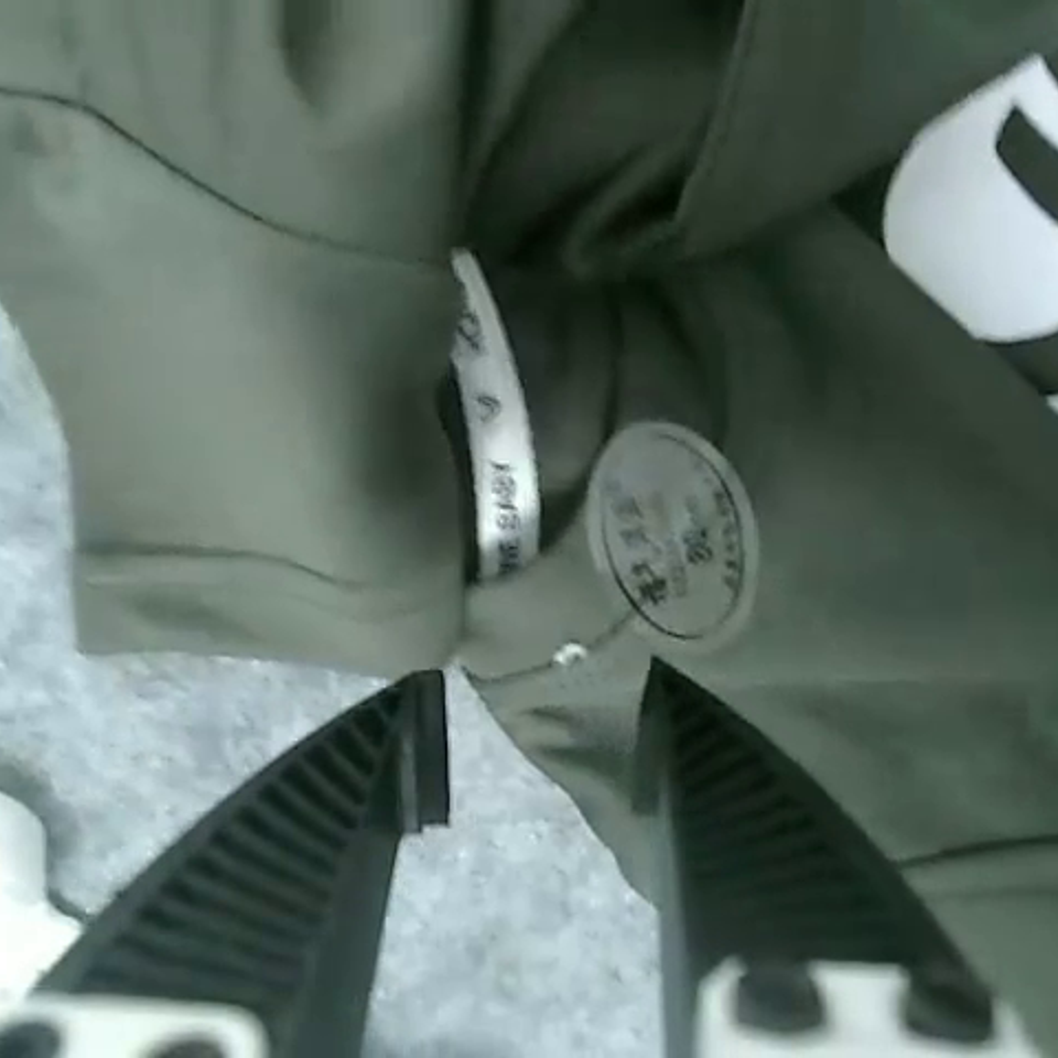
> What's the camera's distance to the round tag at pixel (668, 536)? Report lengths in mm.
Roughly 170 mm from the viewpoint.
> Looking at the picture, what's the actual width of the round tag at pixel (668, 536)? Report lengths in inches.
1.4 in wide.
